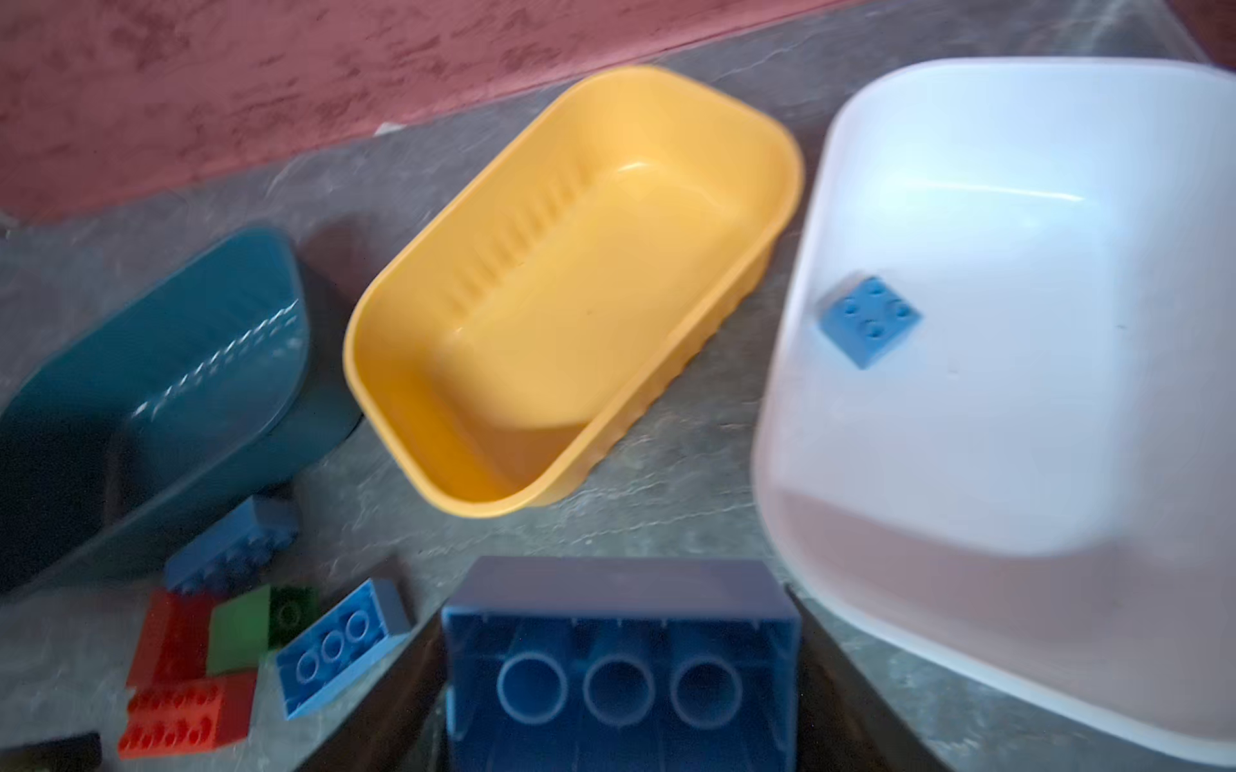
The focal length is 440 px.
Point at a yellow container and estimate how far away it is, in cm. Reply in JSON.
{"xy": [575, 287], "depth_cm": 29.3}
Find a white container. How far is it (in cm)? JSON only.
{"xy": [1003, 468], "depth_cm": 19.6}
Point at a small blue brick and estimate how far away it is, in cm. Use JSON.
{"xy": [870, 319], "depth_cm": 21.5}
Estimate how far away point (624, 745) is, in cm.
6.5
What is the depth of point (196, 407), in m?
0.34
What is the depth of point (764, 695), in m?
0.07
